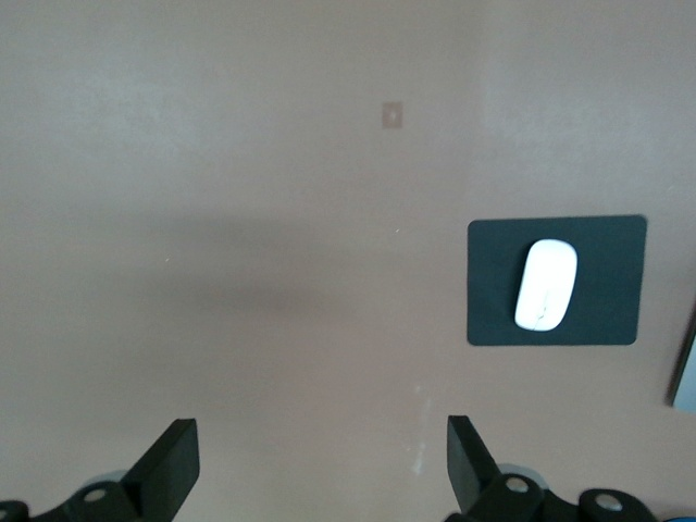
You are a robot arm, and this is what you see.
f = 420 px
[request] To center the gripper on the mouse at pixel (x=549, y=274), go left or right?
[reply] right
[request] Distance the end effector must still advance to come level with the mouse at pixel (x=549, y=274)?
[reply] 13.1 inches
